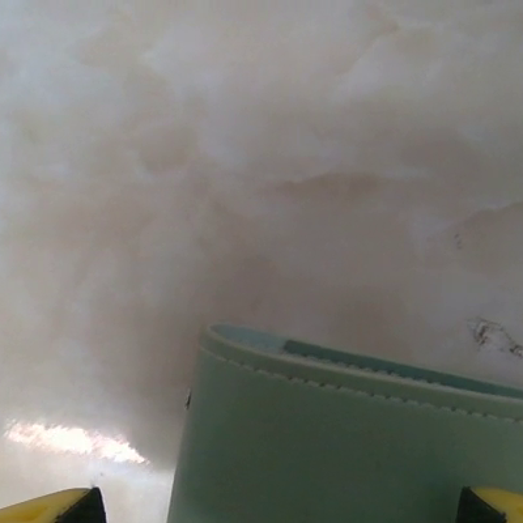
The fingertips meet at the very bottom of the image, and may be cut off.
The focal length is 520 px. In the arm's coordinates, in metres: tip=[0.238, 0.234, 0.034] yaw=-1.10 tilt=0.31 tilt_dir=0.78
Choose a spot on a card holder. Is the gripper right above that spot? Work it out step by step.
Card holder: pixel (357, 485)
Spot straight below the gripper: (283, 504)
Offset right in the image ≈ 0.013 m
Offset up in the image ≈ 0.003 m
Image right, in the arm's axes = (cos(yaw), sin(yaw)) = (cos(-1.10), sin(-1.10)) = (0.454, -0.891)
Image up, in the arm's axes = (-sin(yaw), cos(yaw)) = (0.891, 0.454)
Move = offset right × image right + offset up × image up = 0.013 × (0.454, -0.891) + 0.003 × (0.891, 0.454) = (0.009, -0.010) m
Target = tip + move = (0.238, 0.234) + (0.009, -0.010) = (0.247, 0.224) m
Distance to move = √(0.009² + (-0.010)²) = 0.013 m
Lined up (within 0.02 m)? 0.013 < 0.02, so yes
